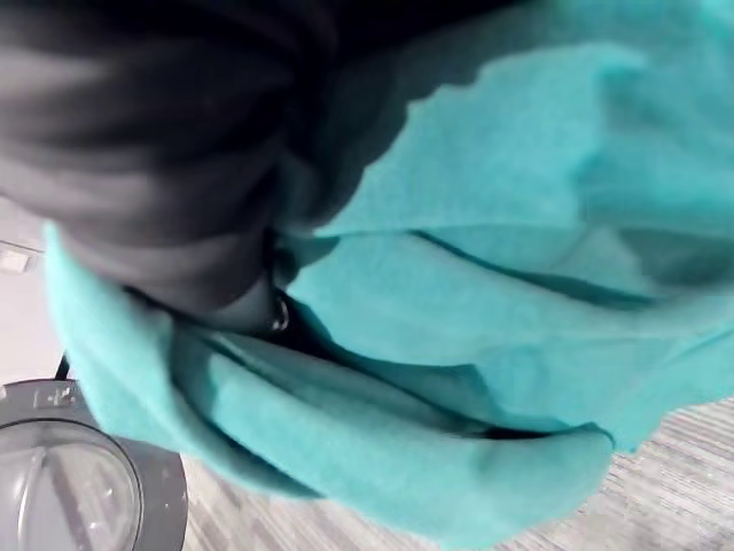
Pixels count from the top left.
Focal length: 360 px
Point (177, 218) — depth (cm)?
Roughly 8 cm.
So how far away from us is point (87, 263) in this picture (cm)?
Roughly 9 cm.
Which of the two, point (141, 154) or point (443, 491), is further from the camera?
Point (443, 491).
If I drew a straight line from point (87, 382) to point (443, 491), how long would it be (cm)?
Roughly 10 cm.
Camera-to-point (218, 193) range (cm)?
Roughly 8 cm.
